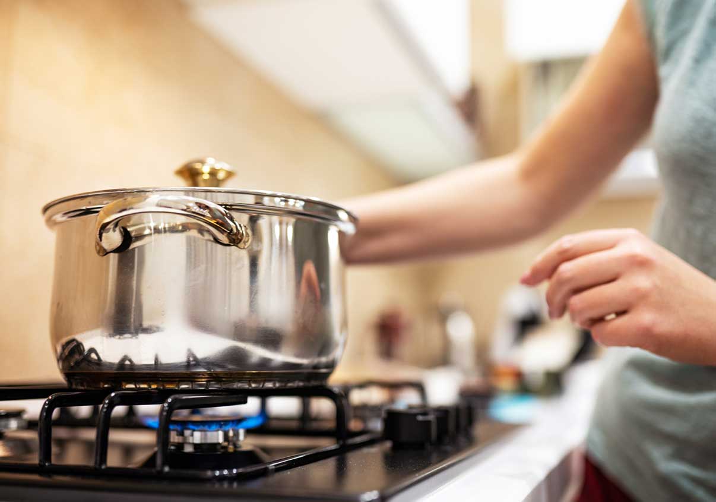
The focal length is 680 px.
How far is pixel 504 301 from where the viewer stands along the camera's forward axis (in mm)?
2594

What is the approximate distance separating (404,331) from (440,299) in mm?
648

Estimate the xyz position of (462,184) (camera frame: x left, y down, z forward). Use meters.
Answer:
(-0.12, -0.07, 0.76)

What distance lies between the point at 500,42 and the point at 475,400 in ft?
6.33

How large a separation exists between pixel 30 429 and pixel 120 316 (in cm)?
21

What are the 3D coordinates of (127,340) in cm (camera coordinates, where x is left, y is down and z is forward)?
(14, 5, 42)

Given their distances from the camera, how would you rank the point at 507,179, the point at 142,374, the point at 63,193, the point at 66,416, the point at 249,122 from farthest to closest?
the point at 249,122, the point at 63,193, the point at 507,179, the point at 66,416, the point at 142,374

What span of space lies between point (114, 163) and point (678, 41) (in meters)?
0.76

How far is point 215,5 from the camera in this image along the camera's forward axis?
1110mm

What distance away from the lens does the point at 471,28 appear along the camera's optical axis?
9.41 ft

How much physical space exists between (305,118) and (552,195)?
3.23ft

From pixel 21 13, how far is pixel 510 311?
1.86 metres

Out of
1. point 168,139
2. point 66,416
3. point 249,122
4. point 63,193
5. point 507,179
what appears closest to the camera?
point 66,416

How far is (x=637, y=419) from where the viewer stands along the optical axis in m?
0.66

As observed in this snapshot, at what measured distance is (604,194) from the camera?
2.49 meters

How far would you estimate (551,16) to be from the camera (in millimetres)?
2021

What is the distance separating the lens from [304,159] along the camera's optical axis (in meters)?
1.65

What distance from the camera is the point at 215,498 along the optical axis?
0.33m

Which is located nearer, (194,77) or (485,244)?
(485,244)

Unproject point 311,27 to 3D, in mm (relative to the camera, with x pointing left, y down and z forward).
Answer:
(79, -379, 1150)

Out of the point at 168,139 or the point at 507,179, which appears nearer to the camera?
the point at 507,179

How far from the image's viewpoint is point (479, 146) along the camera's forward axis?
7.27ft

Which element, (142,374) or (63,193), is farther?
(63,193)
